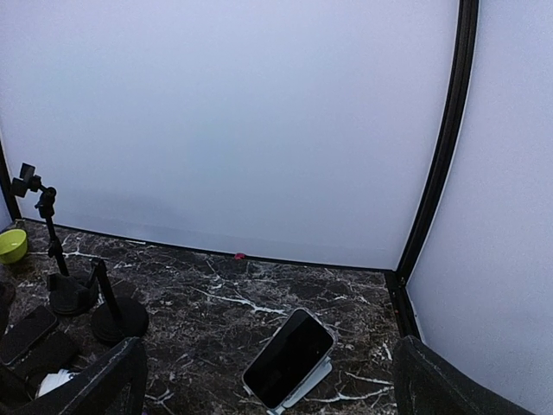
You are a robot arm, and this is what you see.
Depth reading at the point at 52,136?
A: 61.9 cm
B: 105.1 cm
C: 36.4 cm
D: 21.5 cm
A
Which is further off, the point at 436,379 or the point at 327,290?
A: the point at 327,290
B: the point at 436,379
A
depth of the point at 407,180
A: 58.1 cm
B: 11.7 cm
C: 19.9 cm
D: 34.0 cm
A
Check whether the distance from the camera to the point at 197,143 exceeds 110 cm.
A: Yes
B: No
B
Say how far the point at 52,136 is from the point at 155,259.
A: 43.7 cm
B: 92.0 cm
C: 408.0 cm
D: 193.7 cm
A
